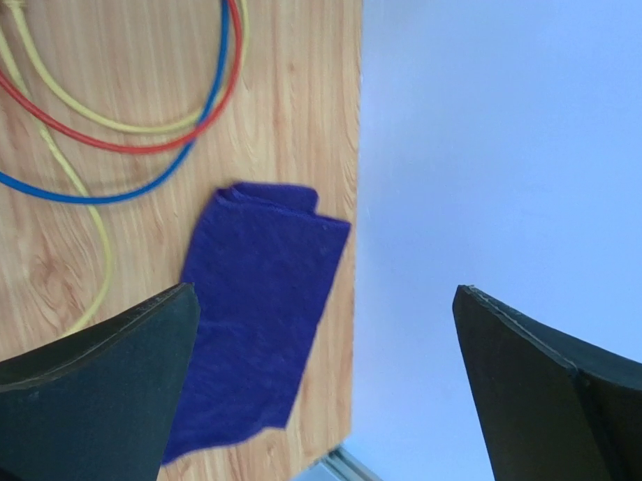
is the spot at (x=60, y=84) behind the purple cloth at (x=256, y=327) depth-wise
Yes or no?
No.
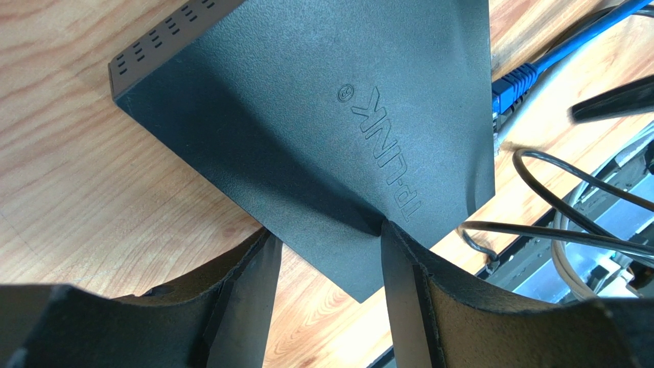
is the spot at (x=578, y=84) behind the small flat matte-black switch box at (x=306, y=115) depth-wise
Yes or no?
Yes.
